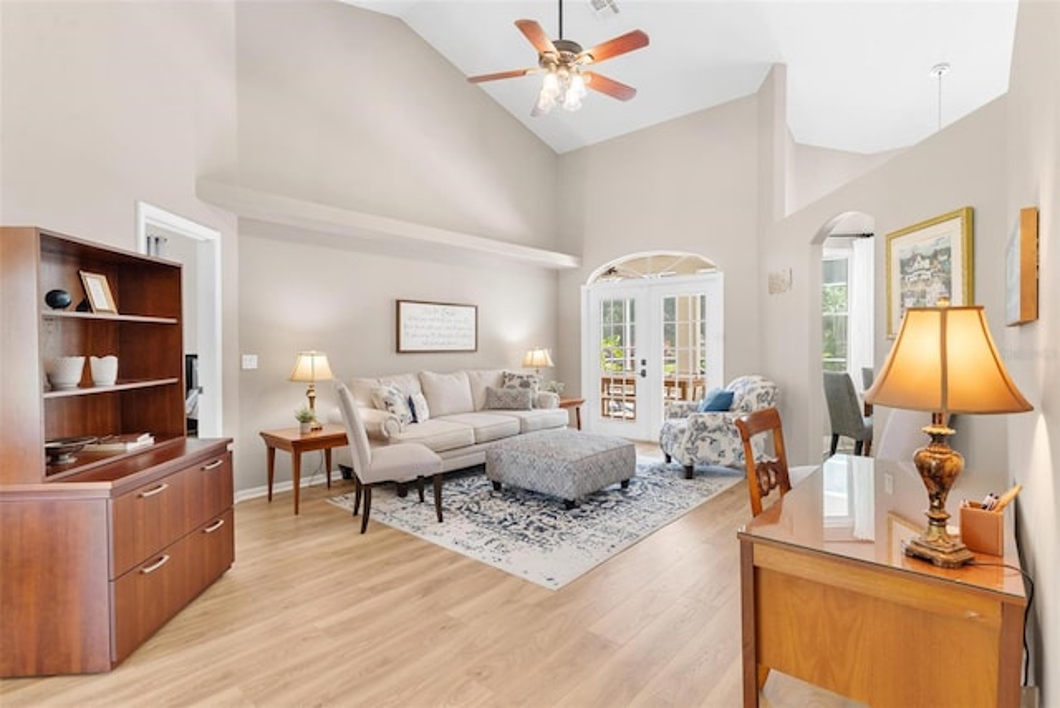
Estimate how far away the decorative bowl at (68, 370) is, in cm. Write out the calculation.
Endpoints: (47, 372), (83, 372)
Actual size ~ 14.9 cm
Apparent size = 83 - 47 = 36 px
Focal length ~ 520 px
Depth = focal length * actual size / apparent size = 520 * 14.9 / 36 = 215.2 cm
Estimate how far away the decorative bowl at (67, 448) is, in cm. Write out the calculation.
Endpoints: (45, 443), (96, 440)
Actual size ~ 22.0 cm
Apparent size = sqrt((96 - 45)**2 + (443 - 440)**2) = 51 px
Depth = focal length * actual size / apparent size = 520 * 22.0 / 51 = 224.3 cm
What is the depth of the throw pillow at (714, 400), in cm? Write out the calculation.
Endpoints: (700, 404), (733, 402)
Actual size ~ 30.8 cm
Apparent size = sqrt((733 - 700)**2 + (404 - 402)**2) = 33 px
Depth = focal length * actual size / apparent size = 520 * 30.8 / 33 = 485.3 cm
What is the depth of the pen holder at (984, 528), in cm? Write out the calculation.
Endpoints: (981, 508), (981, 554)
Actual size ~ 11.6 cm
Apparent size = 554 - 508 = 46 px
Depth = focal length * actual size / apparent size = 520 * 11.6 / 46 = 131.1 cm
